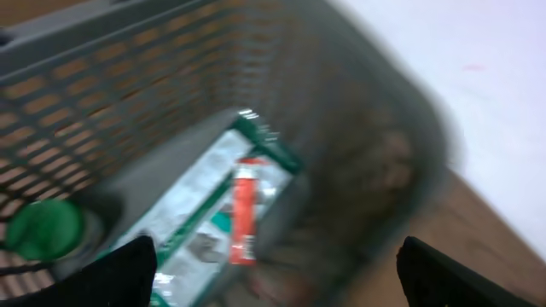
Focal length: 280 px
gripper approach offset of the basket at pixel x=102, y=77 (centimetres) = 19
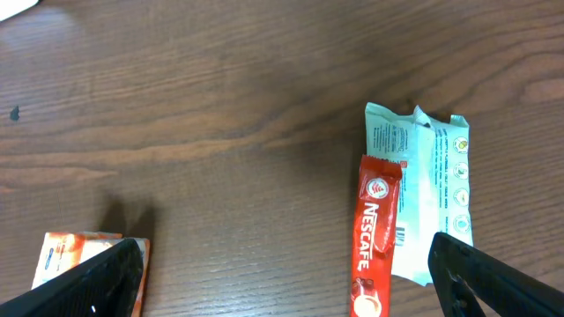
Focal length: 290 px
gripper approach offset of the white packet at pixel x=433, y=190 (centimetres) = 11
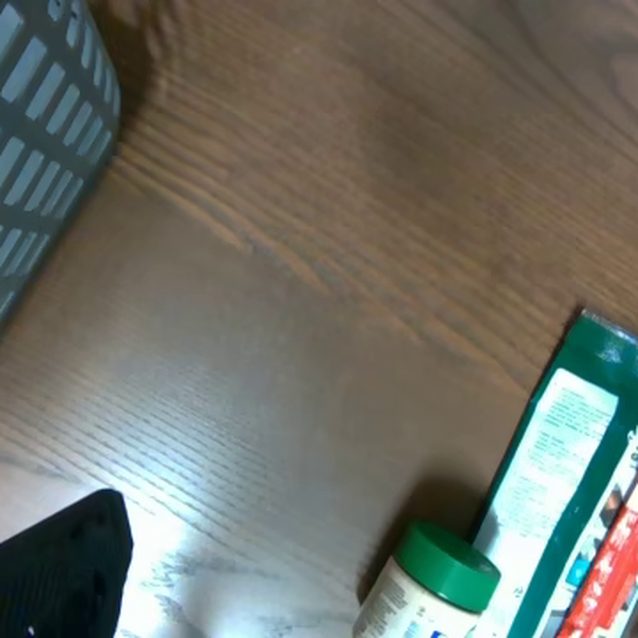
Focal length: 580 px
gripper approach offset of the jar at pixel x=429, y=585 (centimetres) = 16
